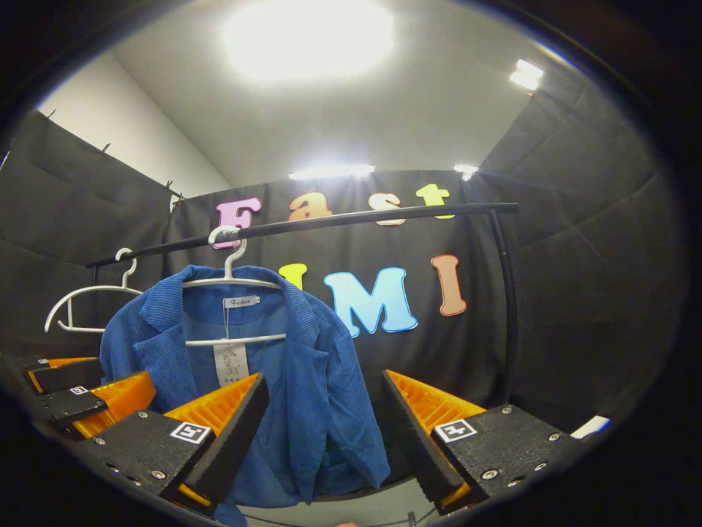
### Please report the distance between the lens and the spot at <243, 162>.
92.6 in

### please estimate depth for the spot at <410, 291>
36.7 in

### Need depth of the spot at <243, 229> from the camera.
12.5 in

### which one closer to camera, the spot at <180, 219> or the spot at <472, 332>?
The spot at <472, 332>

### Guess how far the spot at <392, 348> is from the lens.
32.8 in

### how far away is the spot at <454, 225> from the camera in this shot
42.1 in

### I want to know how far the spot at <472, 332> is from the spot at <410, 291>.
14.1 in

